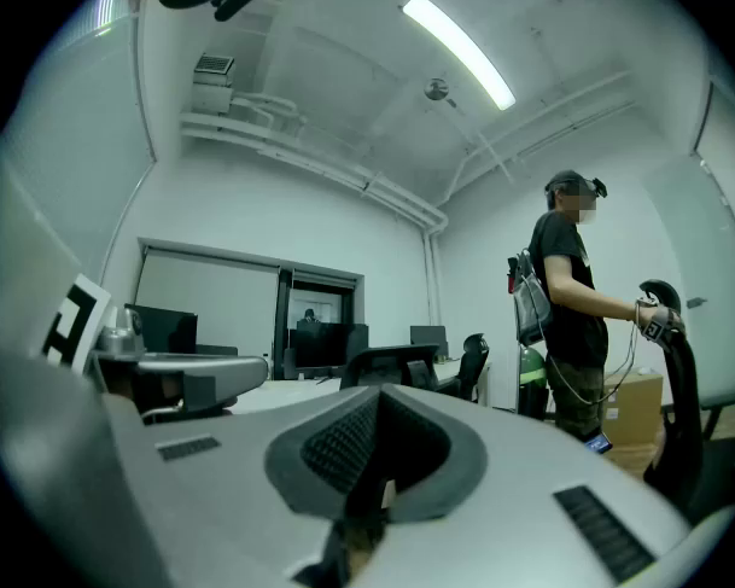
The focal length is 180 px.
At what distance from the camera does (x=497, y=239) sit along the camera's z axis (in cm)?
205.6

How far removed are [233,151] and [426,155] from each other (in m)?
2.469

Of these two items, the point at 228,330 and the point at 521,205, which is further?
the point at 521,205

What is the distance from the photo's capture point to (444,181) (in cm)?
249.7

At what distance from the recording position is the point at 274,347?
152.5 centimetres

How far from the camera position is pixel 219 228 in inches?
50.96

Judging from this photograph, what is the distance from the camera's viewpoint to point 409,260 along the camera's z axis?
2.489m

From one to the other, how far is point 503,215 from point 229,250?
3.150 metres

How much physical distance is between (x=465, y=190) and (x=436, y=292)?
5.830ft

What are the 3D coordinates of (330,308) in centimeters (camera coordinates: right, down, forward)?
(-44.3, 17.1, 213.2)

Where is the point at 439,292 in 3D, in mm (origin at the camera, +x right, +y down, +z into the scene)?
(1078, -19, 2591)

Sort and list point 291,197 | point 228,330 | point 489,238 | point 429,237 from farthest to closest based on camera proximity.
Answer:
1. point 429,237
2. point 489,238
3. point 291,197
4. point 228,330

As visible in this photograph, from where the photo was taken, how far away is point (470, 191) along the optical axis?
2.431 meters

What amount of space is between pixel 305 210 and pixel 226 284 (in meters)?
1.064

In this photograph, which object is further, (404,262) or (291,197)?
(404,262)

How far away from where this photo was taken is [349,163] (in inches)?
65.55

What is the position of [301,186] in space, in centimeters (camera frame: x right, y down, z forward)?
(-74.9, -119.7, 181.6)

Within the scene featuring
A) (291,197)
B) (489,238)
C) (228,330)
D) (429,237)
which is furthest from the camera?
(429,237)

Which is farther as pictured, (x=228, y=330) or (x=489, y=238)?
(x=489, y=238)

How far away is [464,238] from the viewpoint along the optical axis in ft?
8.156

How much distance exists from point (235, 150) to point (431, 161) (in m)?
2.565

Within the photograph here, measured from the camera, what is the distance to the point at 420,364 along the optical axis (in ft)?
1.477

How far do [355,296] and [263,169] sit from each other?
175.2 cm
